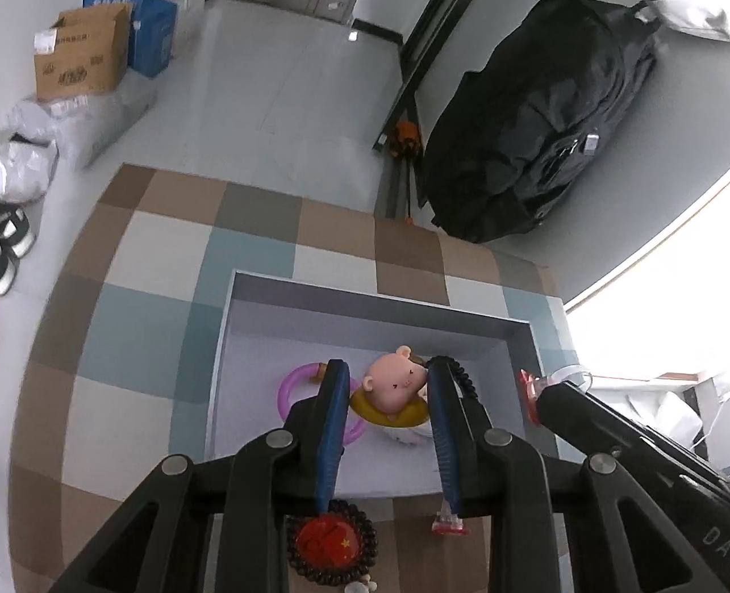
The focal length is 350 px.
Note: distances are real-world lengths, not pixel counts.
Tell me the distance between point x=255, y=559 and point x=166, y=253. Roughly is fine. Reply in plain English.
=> 210 millimeters or so.
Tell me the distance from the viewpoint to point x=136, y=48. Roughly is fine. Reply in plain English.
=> 687 millimeters, roughly.
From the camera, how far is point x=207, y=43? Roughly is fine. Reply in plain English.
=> I'd say 1132 millimeters.
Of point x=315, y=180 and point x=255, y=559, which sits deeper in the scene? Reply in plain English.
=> I think point x=315, y=180.
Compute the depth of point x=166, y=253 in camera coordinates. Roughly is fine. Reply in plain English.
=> Around 206 millimeters.
